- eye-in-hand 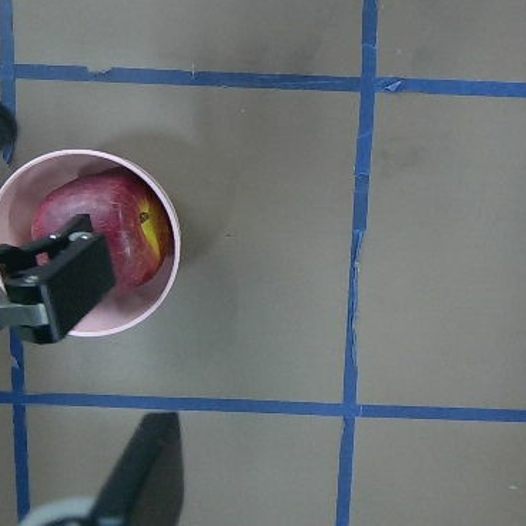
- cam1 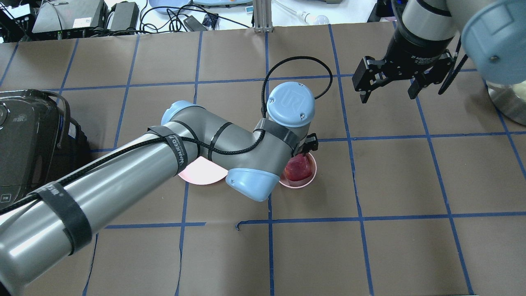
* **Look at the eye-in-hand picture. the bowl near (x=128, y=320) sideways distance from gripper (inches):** 5.5 left
